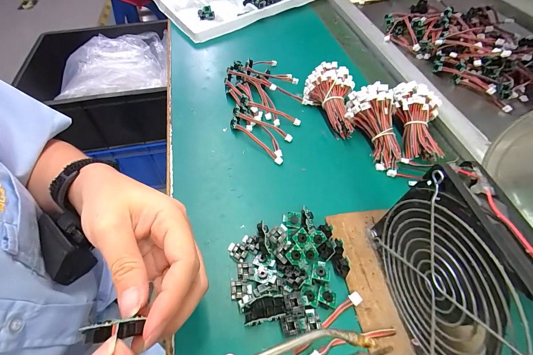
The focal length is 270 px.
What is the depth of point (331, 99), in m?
0.337
